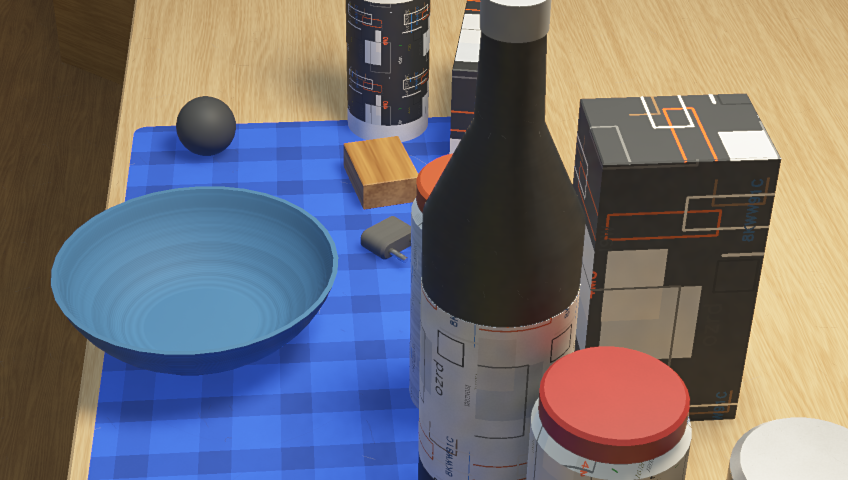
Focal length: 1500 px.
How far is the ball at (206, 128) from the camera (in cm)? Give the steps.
Actual span ≈ 4.2 cm
Edges: (206, 96), (206, 155)
Apparent span = 155 - 96 = 59 px
Depth = focal length · actual span / apparent span = 1500 · 4.2 / 59 = 106.8 cm
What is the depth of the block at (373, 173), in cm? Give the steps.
Actual span ≈ 4.5 cm
Edges: (349, 177), (414, 167)
Apparent span = √((414 - 349)² + (177 - 167)²) = 66 px
Depth = focal length · actual span / apparent span = 1500 · 4.5 / 66 = 102.3 cm
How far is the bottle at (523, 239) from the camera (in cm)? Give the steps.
Actual span ≈ 7.4 cm
Edges: (422, 238), (583, 241)
Apparent span = √((583 - 422)² + (241 - 238)²) = 161 px
Depth = focal length · actual span / apparent span = 1500 · 7.4 / 161 = 68.9 cm
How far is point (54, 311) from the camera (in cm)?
203.0
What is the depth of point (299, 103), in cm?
115.2
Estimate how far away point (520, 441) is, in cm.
73.2
